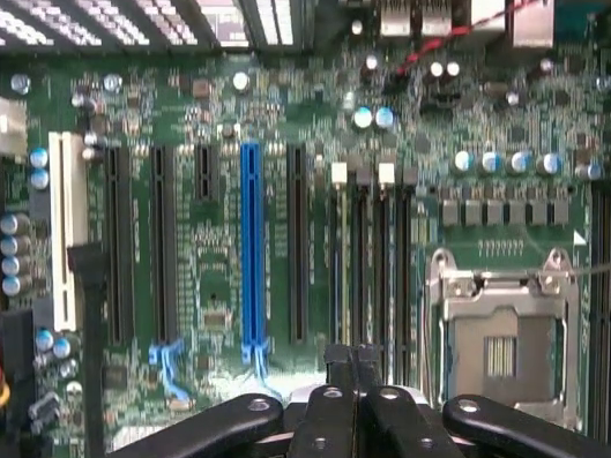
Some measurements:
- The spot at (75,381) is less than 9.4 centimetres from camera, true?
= no
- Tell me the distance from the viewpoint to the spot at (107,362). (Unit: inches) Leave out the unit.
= 8.6
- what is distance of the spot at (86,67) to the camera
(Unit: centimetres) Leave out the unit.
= 21.0
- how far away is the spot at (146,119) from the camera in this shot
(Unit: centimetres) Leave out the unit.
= 21.1
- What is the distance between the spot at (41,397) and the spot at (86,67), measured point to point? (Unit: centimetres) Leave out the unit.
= 15.6
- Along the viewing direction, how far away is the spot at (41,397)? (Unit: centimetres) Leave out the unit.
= 21.8
